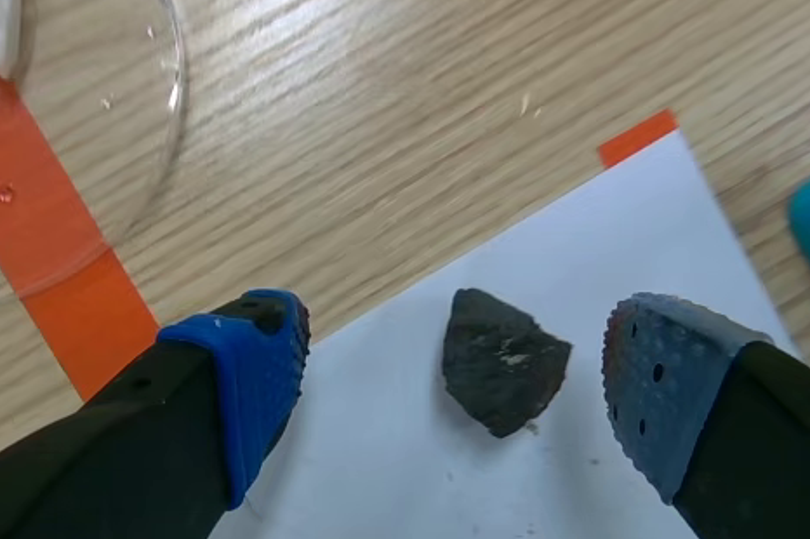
Which half of the photo, right or left, would you crop off to get rid of the part of the petri dish at pixel (132, 145)? left
If this photo were mirrored left to right, would the part of the petri dish at pixel (132, 145) end up on the left half? no
